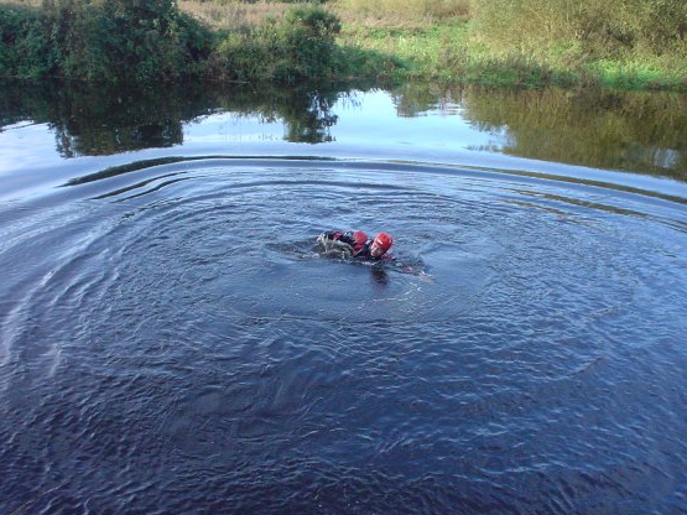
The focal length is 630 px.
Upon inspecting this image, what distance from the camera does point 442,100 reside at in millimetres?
30835

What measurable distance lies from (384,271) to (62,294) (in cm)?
580

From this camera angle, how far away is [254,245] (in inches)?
510

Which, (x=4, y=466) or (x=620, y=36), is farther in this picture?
(x=620, y=36)

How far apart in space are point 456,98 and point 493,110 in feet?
11.6

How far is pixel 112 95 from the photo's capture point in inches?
1158

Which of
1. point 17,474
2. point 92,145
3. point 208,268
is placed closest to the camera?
point 17,474

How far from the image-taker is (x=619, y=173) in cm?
1907

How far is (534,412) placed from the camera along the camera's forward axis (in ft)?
27.9

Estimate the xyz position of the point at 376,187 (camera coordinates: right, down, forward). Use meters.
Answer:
(0.89, -1.86, 16.85)

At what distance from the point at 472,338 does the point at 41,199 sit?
11151 millimetres

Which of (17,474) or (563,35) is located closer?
(17,474)

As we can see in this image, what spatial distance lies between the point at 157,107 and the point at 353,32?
22075mm

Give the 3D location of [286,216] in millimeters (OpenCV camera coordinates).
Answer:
(-1315, -957, 14607)

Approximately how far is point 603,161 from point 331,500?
55.8 ft

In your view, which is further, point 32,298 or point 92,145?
point 92,145

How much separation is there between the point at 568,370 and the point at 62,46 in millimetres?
31753

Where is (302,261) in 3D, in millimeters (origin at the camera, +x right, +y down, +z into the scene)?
(-805, 86, 12442)

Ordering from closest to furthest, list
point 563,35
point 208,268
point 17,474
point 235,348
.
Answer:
point 17,474 → point 235,348 → point 208,268 → point 563,35

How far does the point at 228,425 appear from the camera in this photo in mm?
8057

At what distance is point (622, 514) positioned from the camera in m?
6.97

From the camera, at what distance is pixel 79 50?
32.3 m

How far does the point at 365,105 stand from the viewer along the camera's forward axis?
29.2 metres
